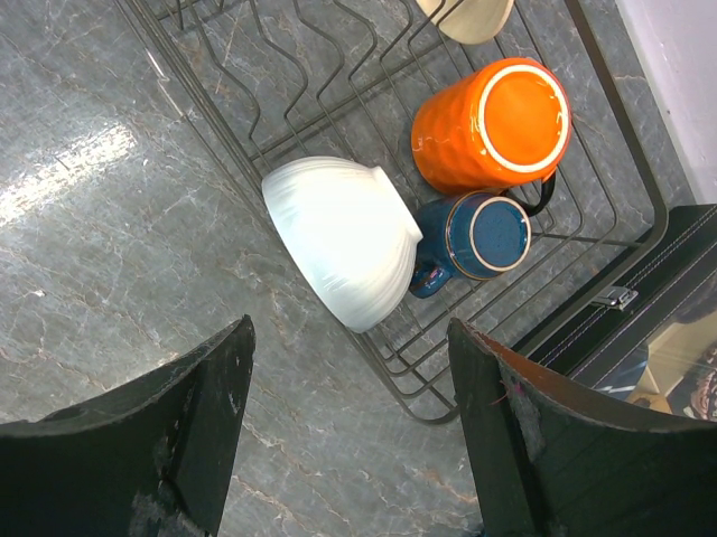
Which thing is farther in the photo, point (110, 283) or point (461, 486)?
point (461, 486)

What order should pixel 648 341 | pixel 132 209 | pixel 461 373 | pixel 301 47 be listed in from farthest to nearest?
pixel 648 341 → pixel 301 47 → pixel 132 209 → pixel 461 373

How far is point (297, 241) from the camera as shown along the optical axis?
231mm

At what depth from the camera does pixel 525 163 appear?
0.949ft

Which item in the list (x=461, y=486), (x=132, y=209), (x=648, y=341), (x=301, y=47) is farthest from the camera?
(x=461, y=486)

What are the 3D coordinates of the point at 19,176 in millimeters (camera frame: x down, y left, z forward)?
(-63, 227, 292)

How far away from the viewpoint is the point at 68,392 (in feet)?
1.015

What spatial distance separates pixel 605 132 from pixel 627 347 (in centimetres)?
22.3

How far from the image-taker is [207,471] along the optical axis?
4.01 inches

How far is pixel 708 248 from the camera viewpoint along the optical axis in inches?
15.68

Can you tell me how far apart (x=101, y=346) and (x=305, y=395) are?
0.520 ft

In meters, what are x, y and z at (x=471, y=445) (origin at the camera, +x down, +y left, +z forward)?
(0.050, -0.032, 0.122)

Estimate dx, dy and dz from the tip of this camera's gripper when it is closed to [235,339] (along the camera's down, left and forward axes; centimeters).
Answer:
(-0.1, 3.3, -2.3)

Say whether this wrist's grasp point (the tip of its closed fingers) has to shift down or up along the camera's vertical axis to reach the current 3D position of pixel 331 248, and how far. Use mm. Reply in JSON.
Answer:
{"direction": "up", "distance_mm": 32}

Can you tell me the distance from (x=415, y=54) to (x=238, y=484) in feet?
1.263

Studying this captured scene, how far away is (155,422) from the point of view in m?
0.076

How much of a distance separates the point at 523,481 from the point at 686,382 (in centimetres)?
45.6

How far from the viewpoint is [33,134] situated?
11.52 inches

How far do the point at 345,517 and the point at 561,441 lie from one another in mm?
371

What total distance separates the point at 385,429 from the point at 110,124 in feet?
1.073

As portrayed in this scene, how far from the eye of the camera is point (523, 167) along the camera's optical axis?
0.945 ft

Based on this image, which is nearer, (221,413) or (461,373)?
(221,413)

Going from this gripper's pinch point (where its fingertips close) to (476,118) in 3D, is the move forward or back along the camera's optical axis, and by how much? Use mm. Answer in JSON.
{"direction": "forward", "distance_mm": 128}

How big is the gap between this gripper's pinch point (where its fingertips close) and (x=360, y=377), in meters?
0.241

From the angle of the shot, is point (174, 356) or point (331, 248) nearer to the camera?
point (331, 248)

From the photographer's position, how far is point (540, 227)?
428 millimetres

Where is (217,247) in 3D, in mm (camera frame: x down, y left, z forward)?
(-17, 106, 335)
